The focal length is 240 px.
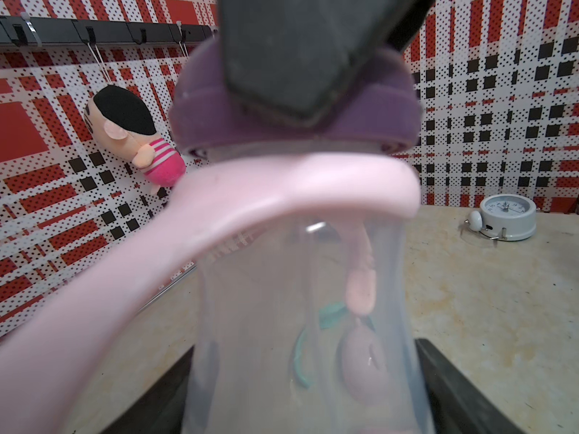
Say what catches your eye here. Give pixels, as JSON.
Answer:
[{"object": "clear bottle", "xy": [299, 319]}, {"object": "pink handle ring", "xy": [299, 184]}]

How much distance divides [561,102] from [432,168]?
0.244m

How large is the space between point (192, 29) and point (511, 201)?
2.359ft

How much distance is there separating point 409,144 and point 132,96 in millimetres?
512

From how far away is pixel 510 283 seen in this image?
0.326 metres

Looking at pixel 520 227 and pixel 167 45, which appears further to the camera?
pixel 167 45

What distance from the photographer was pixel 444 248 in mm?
424

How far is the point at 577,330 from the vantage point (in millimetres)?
251

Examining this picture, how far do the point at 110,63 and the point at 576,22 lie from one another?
806mm

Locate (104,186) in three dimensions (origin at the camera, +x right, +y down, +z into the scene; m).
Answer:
(-0.353, -0.056, 0.504)

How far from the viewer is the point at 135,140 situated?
0.431 m

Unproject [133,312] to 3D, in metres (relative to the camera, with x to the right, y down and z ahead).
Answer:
(-0.029, 0.017, 0.049)

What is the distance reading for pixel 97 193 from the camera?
49.6cm

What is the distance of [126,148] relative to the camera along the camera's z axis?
16.87 inches

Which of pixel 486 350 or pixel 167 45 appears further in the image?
pixel 167 45

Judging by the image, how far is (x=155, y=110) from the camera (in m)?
0.551

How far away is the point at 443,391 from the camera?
6.6 cm

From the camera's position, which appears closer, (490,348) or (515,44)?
(490,348)
